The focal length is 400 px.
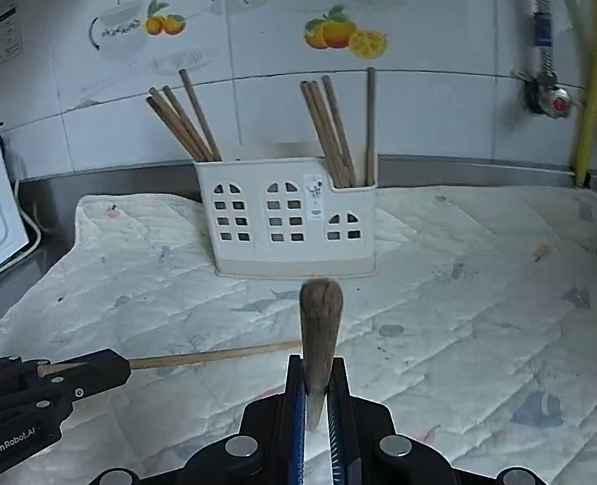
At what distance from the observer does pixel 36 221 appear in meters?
0.68

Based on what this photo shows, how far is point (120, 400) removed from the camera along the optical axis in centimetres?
30.6

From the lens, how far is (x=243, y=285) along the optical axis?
45.9 cm

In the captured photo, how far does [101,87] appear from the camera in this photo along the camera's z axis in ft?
1.78

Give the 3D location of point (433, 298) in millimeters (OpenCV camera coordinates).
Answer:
(141, 57, 403)

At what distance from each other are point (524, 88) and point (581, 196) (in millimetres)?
151

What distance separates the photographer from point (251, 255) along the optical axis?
46.2cm

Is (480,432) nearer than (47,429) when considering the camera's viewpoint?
No

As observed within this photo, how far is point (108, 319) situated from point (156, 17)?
404 mm

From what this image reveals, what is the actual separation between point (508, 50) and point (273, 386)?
1.475 ft

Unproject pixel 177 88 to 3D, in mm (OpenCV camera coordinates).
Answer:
(-170, -217, 520)

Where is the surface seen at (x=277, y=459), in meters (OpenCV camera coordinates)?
(-0.005, 0.045, 0.074)

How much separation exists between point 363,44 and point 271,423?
45.9cm

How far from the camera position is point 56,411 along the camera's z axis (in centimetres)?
15.3

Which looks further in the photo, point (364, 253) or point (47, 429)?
point (364, 253)

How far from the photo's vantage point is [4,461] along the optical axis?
110 mm

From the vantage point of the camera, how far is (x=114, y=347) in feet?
1.22

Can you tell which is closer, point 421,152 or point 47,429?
point 47,429

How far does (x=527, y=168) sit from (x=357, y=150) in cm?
22.2

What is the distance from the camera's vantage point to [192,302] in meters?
0.44

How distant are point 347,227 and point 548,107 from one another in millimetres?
264

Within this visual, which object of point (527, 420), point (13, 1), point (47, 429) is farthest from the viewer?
point (13, 1)

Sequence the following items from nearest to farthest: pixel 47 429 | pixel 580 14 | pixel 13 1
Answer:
pixel 47 429, pixel 580 14, pixel 13 1
